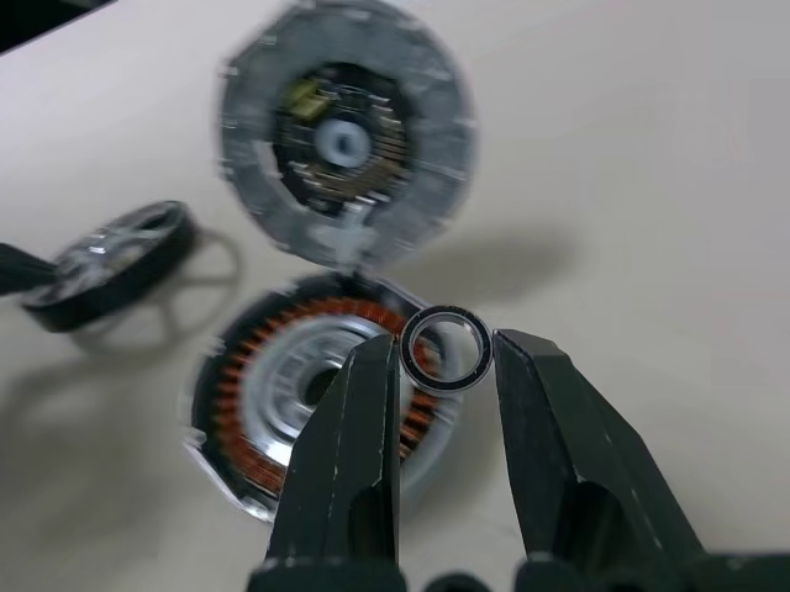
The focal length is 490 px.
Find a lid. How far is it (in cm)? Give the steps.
Pixel: (349, 123)
Edge pixels: (263, 32), (432, 235)
Span in pixels = √((432 − 263)² + (235 − 32)²) = 264 px
Actual span ≈ 8.5 cm
Distance = focal length × actual span ÷ span in pixels = 490 × 8.5 ÷ 264 = 15.8 cm
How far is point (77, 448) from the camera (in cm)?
19.0
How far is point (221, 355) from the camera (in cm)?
17.0
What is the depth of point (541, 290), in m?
0.202
